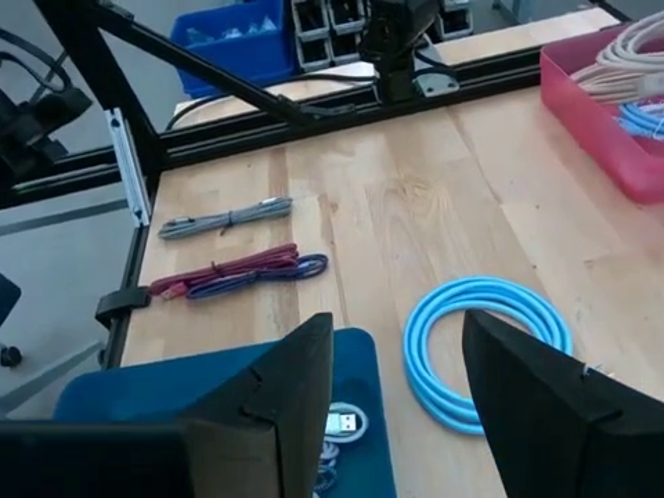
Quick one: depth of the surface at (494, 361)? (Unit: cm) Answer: ~8 centimeters.
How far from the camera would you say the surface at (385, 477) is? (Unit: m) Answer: ~0.33 meters.
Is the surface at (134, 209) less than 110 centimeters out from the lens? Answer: Yes.
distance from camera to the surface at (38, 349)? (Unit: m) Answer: ~1.61 meters.
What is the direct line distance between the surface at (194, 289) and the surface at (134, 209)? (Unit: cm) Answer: ~18 centimeters.
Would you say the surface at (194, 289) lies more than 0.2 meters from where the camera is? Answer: Yes.
